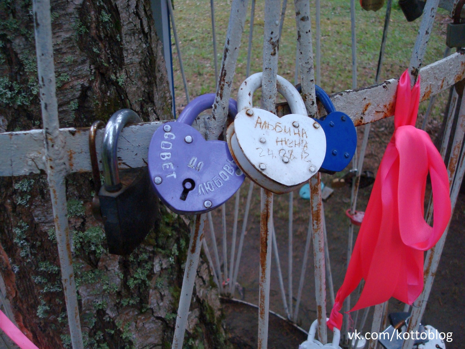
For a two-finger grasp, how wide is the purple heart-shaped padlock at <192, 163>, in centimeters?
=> Approx. 8.6 cm.
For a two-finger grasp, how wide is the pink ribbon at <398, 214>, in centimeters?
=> Approx. 7.9 cm.
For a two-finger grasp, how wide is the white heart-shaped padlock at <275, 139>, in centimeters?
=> Approx. 7.0 cm.
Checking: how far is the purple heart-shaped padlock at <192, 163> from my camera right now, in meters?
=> Approx. 0.381 m.
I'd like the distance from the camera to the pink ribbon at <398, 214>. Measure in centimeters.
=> Approx. 44.7 cm.
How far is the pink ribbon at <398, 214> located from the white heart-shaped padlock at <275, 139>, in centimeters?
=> Approx. 15.4 cm.
